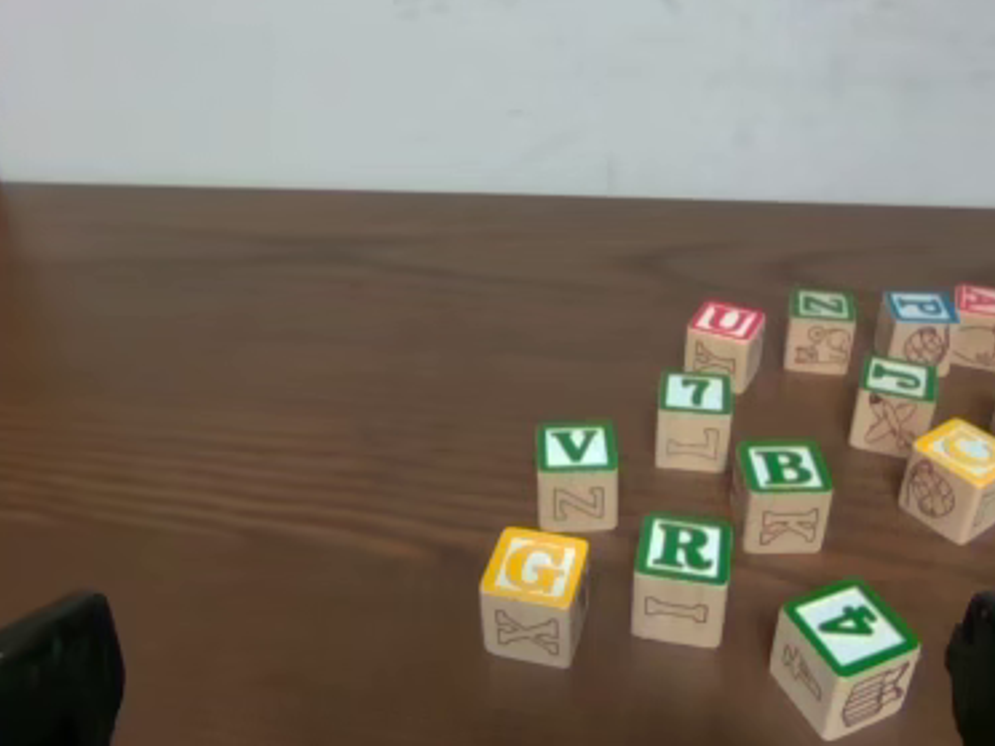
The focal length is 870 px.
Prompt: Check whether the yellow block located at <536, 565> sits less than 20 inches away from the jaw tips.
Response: Yes.

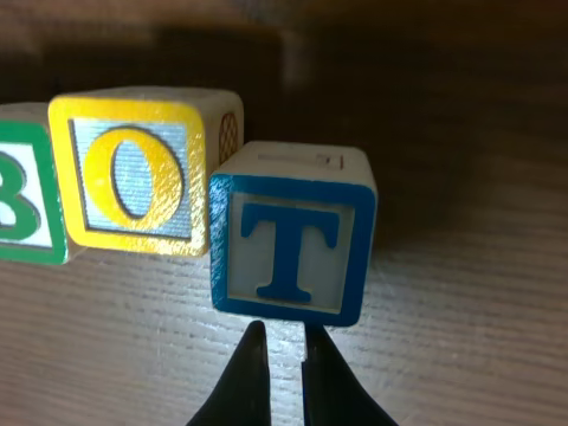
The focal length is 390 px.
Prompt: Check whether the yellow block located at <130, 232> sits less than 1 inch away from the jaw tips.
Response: No.

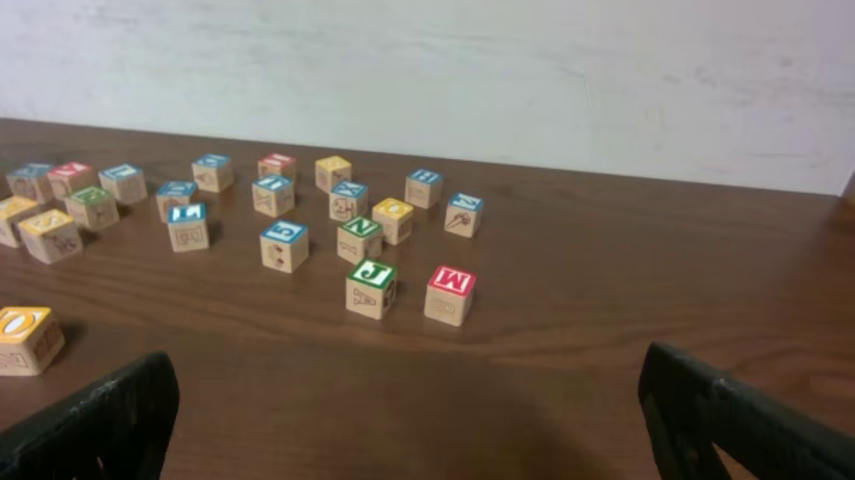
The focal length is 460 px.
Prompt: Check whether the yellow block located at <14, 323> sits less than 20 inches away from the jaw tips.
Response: Yes.

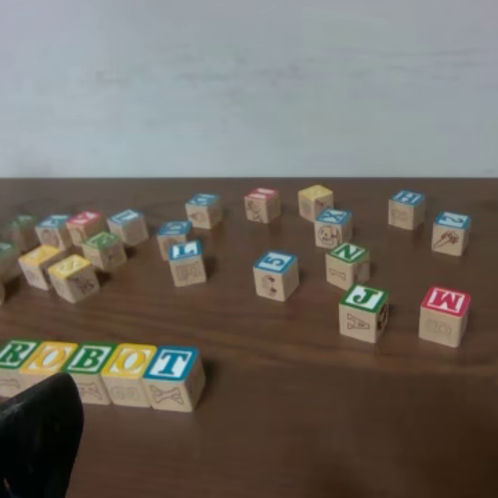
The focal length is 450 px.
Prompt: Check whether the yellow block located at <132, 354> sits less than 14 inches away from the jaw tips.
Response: Yes.

